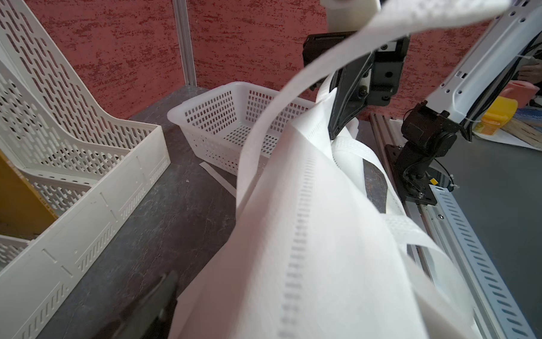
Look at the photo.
**Question:** Now determine: the surface at (164,19) or the surface at (479,217), which is farther from the camera?
**Answer:** The surface at (164,19).

**Question:** Q: distance between the surface at (234,72) and the surface at (491,208)?
**Answer:** Around 83.2 centimetres.

**Question:** What's the spatial distance between the surface at (492,306) and the surface at (479,217)?
**Answer:** Around 19.1 centimetres.

**Question:** Determine the distance from the surface at (164,19) to the surface at (67,97).
**Answer:** Around 43.2 centimetres.

